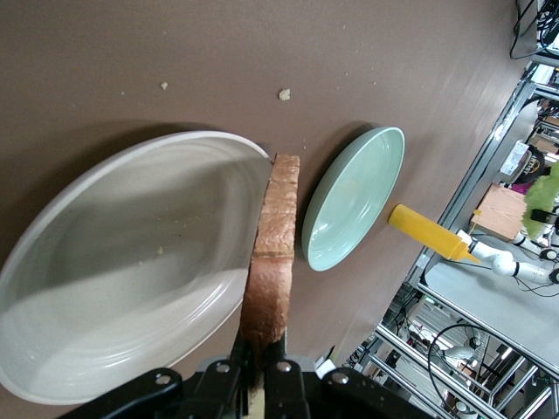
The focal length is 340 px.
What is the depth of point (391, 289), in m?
1.266
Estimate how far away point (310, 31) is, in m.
0.241
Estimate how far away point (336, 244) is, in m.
0.479
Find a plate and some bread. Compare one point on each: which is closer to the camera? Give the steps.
Plate: at (354, 189), depth ≈ 44.4 cm
Bread: at (265, 309), depth ≈ 12.7 cm
Compare the depths: 12.7 < 44.4
Closer to the camera: bread
